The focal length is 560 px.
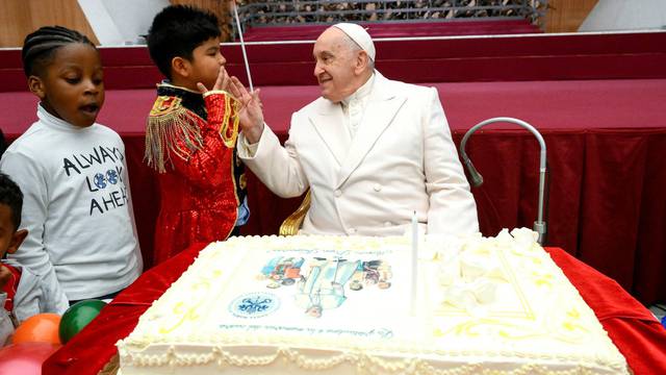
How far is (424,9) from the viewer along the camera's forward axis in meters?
5.87

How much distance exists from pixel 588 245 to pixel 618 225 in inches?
5.7

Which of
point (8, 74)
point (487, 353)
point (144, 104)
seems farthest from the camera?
point (8, 74)

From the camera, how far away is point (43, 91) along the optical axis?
5.43 ft

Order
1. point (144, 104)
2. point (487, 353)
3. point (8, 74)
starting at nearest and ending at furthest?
1. point (487, 353)
2. point (144, 104)
3. point (8, 74)

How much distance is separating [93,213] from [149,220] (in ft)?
2.60

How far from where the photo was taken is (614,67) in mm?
3141

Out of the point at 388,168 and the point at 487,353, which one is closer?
the point at 487,353

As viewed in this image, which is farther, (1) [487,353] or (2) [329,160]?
(2) [329,160]

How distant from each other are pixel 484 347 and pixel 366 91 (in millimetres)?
1183

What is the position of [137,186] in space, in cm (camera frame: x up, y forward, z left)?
(0, 242, 84)

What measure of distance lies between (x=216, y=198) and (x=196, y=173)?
0.15 m

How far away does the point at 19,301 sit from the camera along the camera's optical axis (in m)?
1.48

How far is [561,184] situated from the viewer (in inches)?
90.4

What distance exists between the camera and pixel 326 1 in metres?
6.11

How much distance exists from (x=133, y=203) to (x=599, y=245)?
79.2 inches

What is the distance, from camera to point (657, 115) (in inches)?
91.1

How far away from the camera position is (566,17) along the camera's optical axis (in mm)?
5812

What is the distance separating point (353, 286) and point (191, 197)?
0.91m

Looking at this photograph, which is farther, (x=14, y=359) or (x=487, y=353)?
(x=14, y=359)

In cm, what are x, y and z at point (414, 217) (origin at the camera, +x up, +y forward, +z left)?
(-5, 97, -14)

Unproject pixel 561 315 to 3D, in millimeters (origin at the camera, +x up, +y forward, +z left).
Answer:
(-226, 989, -404)

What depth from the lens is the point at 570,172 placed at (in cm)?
226
